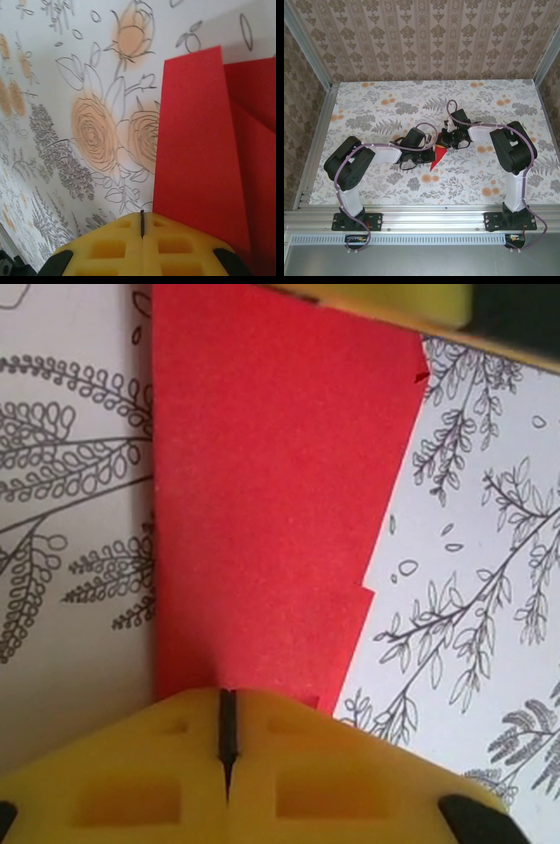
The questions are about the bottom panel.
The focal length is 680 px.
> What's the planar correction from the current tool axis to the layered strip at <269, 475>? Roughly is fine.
6 mm right and 29 mm up should do it.
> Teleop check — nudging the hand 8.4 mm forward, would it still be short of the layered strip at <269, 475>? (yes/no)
yes
